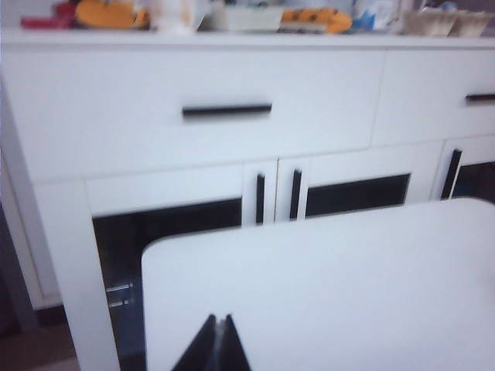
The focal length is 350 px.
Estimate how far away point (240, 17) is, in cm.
59.1
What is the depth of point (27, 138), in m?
0.49
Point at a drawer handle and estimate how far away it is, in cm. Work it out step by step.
Position in the image: (250, 108)
Edges: (182, 112), (271, 108)
Size in the image = √((271 - 182)² + (112 - 108)²) = 89 px
True size ≈ 14.6 cm
Depth = focal length × true size / size in the image = 350 × 14.6 / 89 = 57.4 cm
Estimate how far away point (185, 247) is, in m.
0.58
